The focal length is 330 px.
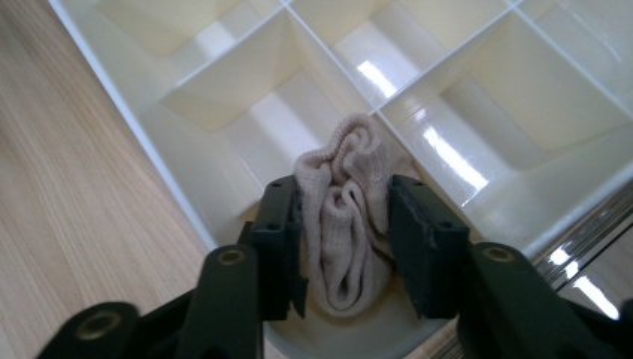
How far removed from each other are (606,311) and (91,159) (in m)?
0.264

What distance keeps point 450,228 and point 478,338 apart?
2.2cm

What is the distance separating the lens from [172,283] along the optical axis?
165 millimetres

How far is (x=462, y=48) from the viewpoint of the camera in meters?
0.123

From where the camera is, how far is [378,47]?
0.171m

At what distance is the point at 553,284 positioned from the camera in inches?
5.61

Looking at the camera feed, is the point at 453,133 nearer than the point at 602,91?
No

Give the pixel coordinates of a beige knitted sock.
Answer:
[347,217]

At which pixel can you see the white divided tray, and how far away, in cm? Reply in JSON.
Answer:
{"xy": [150, 141], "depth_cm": 9.3}

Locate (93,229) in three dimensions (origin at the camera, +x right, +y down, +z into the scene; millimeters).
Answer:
(-121, 27, 175)

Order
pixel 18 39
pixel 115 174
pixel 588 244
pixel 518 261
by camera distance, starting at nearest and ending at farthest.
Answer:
1. pixel 518 261
2. pixel 588 244
3. pixel 115 174
4. pixel 18 39

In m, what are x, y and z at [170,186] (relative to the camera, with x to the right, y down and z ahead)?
(-0.040, 0.002, 0.090)

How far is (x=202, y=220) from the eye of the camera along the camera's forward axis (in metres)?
0.085

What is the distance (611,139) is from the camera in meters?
0.111

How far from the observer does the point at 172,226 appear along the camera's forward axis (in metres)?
0.170

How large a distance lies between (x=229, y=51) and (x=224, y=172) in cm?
5.5

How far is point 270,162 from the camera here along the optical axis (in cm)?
16.7

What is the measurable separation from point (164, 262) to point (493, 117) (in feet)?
0.590

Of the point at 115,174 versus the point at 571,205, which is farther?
the point at 115,174
